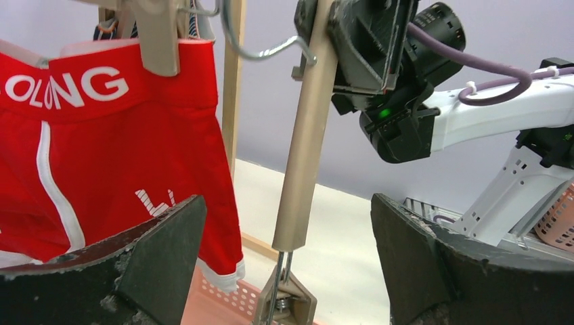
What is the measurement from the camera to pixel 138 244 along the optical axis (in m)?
0.084

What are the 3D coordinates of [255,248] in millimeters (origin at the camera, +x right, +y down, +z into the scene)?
(-75, 177, 607)

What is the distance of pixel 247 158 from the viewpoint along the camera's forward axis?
939 millimetres

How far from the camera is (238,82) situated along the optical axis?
0.446 meters

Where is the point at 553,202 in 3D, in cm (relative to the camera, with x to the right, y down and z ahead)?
(66.0, 9.9, 73.0)

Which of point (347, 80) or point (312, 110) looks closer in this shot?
point (312, 110)

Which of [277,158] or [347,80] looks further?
[277,158]

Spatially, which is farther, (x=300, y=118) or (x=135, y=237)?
(x=300, y=118)

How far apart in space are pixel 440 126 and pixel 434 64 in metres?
0.074

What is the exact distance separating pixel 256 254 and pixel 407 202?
1.558ft

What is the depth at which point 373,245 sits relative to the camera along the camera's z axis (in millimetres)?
680

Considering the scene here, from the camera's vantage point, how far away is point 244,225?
2.164 ft

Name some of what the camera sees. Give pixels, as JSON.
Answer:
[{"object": "bare tan hanger", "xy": [308, 156]}]

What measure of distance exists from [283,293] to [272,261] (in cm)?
46.7

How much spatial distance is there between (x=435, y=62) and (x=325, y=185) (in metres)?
0.641

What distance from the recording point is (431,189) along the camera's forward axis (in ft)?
2.671

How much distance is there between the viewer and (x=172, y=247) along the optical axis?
4.16 inches

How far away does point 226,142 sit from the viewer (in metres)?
0.503
